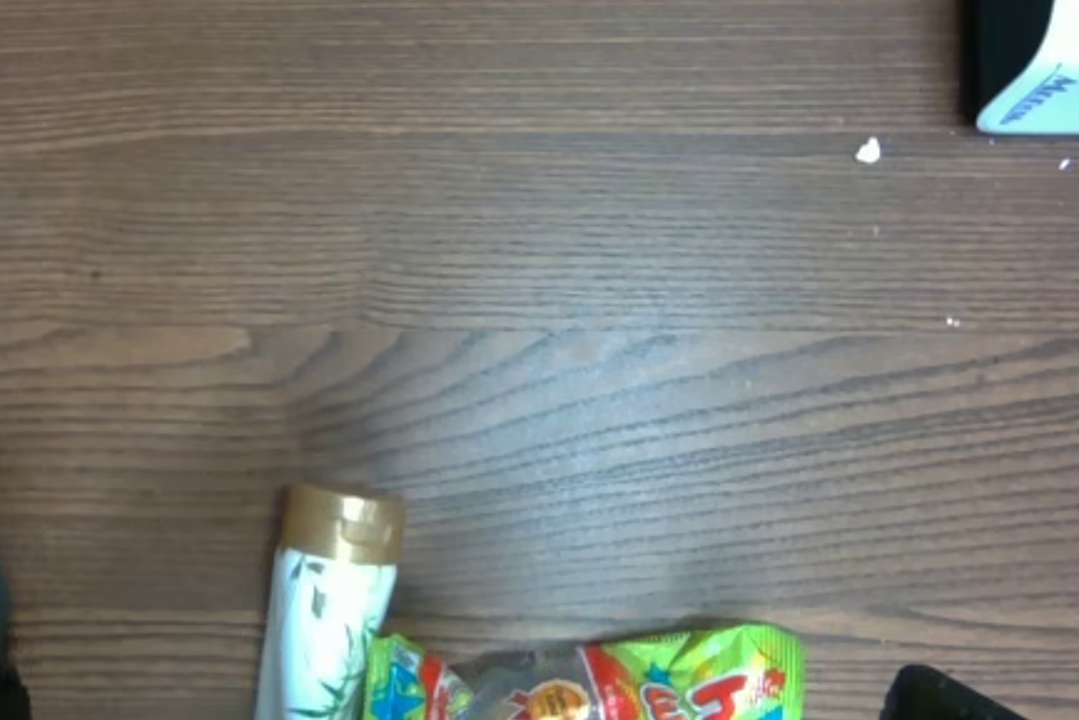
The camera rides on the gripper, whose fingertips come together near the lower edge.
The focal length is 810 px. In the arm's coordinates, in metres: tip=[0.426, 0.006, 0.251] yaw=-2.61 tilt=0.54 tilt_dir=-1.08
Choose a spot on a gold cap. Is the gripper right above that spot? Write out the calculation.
Gold cap: pixel (345, 521)
Spot straight below the gripper: (428, 550)
Gap right in the picture ≈ -0.031 m
Gap up in the picture ≈ 0.014 m
Picture right, in the arm's axes = (cos(yaw), sin(yaw)) = (cos(-2.61), sin(-2.61)) = (-0.862, -0.507)
Picture up, in the arm's axes = (-sin(yaw), cos(yaw)) = (0.507, -0.862)
Move = gap right × picture right + gap up × picture up = -0.031 × (-0.862, -0.507) + 0.014 × (0.507, -0.862) = (0.034, 0.004) m
Goal = tip + move = (0.426, 0.006) + (0.034, 0.004) = (0.460, 0.010) m
Length of the move = √(0.034² + 0.004²) = 0.034 m
Lined up (within 0.02 m)? 0.034 ≥ 0.02, so no
